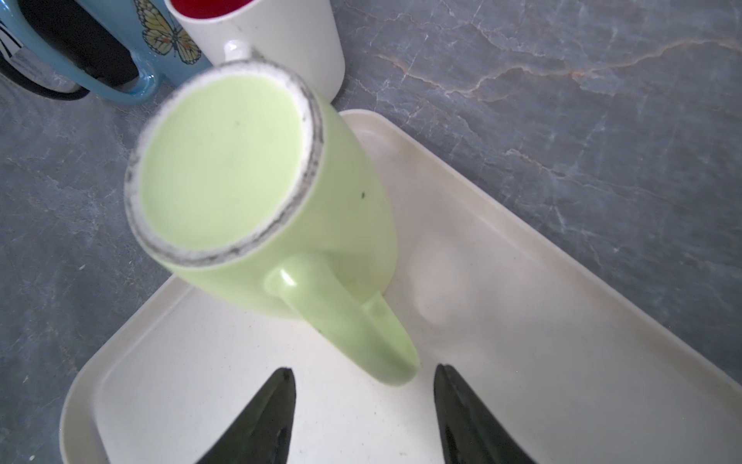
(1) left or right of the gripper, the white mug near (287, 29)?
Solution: left
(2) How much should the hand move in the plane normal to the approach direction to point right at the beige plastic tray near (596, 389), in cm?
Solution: right: 10.9 cm, then down: 2.8 cm
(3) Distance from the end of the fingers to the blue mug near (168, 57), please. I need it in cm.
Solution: 25.4 cm
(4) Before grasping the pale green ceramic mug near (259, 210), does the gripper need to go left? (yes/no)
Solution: yes
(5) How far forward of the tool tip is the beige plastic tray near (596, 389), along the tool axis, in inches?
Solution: 0.6 in
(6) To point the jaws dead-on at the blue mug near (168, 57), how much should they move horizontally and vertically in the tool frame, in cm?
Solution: left: 15.2 cm, then up: 11.1 cm
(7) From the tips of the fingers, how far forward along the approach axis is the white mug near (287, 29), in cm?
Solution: 10.5 cm
